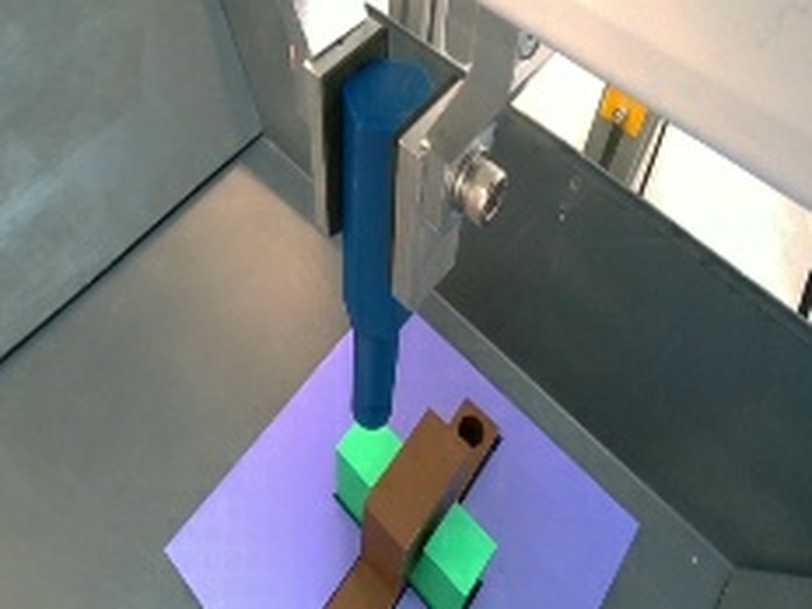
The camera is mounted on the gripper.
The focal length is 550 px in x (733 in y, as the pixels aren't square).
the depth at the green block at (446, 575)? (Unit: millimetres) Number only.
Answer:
304
